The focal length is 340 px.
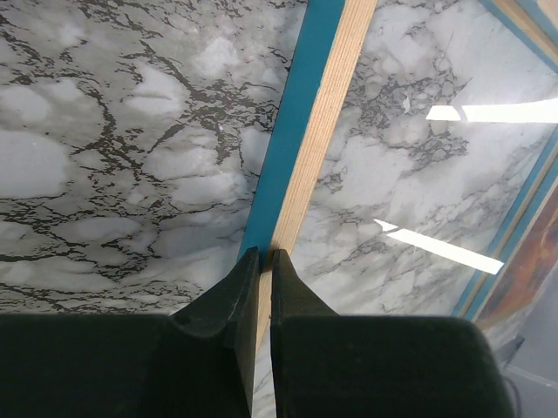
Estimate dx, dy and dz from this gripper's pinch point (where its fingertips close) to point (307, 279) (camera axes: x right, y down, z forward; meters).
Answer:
(0.022, 0.020, 0.055)

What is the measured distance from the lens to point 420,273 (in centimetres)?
29.3

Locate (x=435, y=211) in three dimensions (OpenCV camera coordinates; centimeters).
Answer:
(11.6, -0.1, 25.8)

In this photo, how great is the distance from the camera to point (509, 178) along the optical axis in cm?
31.1

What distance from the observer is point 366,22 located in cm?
12.8

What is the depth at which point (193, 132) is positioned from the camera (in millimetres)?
124

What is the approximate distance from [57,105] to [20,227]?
4.1 centimetres

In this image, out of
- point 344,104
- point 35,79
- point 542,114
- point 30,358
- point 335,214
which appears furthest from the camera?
point 542,114

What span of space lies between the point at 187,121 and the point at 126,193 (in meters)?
0.034

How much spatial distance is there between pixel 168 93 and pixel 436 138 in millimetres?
169

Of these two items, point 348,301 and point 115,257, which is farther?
point 348,301

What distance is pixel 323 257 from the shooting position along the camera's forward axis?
204 mm

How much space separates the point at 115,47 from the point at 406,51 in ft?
0.434

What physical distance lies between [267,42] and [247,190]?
0.195 feet

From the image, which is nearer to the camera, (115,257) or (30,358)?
(30,358)

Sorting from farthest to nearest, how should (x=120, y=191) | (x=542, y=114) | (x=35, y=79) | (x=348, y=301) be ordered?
1. (x=542, y=114)
2. (x=348, y=301)
3. (x=120, y=191)
4. (x=35, y=79)

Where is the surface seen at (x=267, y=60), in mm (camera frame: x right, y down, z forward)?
(-6, -57, 128)

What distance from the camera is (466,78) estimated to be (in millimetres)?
204

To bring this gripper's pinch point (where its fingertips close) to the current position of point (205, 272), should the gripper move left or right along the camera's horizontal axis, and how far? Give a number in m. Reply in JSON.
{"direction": "left", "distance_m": 0.029}

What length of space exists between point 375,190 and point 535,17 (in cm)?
15.2

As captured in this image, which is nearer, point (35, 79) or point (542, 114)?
point (35, 79)

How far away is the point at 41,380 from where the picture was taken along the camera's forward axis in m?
0.030

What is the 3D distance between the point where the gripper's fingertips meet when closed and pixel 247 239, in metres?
0.015

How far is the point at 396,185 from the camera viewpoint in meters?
0.213

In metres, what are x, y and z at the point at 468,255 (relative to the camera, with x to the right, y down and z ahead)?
(0.187, 0.043, 0.340)

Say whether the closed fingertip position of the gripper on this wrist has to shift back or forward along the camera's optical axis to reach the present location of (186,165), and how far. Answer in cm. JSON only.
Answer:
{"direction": "back", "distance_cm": 2.1}

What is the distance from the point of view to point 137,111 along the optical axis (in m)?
0.111
